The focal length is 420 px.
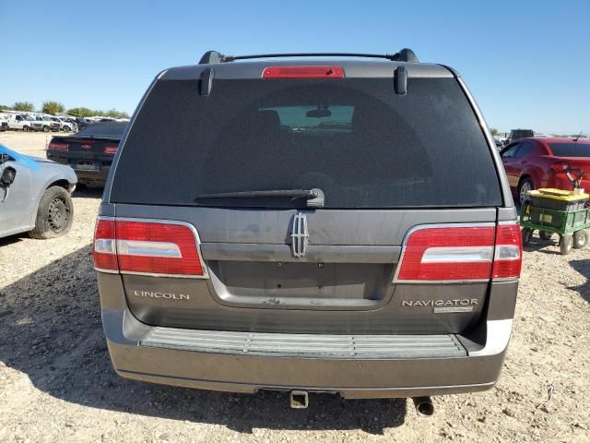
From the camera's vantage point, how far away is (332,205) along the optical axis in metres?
1.91

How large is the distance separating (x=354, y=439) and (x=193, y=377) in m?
1.02

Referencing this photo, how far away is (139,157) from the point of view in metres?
2.05

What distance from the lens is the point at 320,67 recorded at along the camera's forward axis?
2.13 m

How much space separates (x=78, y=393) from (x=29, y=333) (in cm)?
114

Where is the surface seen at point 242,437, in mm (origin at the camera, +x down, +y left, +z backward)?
(1217, 294, -2375)

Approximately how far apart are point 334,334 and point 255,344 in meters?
0.38

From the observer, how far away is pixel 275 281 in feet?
6.65

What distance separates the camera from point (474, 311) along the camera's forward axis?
2.00 m

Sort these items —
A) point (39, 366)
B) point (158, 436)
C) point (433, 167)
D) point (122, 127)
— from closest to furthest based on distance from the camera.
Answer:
point (433, 167), point (158, 436), point (39, 366), point (122, 127)

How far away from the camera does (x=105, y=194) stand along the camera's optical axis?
2.07 meters

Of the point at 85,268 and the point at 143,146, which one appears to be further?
the point at 85,268

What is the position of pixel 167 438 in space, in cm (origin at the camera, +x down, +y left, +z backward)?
(122, 72, -236)

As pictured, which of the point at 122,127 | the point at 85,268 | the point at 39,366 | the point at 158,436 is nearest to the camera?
the point at 158,436

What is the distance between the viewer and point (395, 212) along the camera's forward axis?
6.22 feet

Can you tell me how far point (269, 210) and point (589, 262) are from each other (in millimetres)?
6084

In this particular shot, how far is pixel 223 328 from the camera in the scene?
2.09m

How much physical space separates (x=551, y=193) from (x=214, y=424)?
6.15 meters

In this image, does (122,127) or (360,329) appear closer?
(360,329)

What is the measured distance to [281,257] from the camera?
1934mm

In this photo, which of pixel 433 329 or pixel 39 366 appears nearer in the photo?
pixel 433 329

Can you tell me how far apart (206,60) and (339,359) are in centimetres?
203

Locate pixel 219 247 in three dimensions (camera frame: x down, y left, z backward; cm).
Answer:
(12, 35, -195)
